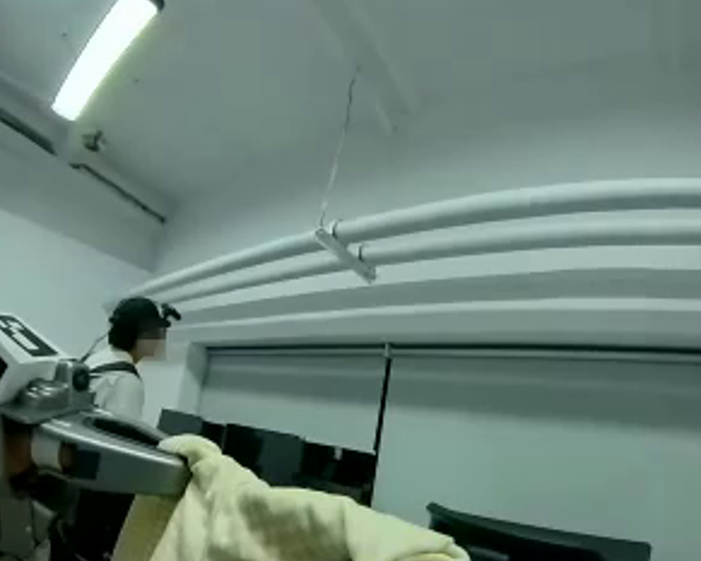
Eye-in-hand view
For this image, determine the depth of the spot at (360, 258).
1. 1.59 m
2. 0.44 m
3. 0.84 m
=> 1. 1.59 m
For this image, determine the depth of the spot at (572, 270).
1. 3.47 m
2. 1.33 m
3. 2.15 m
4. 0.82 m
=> 2. 1.33 m
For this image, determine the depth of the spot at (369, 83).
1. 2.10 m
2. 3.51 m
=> 1. 2.10 m
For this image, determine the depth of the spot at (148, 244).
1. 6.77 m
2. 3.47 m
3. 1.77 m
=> 2. 3.47 m
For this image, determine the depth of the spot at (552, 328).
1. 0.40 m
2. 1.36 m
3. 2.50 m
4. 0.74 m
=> 2. 1.36 m
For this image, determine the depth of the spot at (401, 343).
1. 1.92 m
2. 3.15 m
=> 1. 1.92 m
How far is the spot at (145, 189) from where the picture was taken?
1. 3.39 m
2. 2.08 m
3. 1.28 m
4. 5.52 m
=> 1. 3.39 m
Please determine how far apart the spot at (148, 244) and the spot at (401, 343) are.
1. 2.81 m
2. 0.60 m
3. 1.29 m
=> 1. 2.81 m
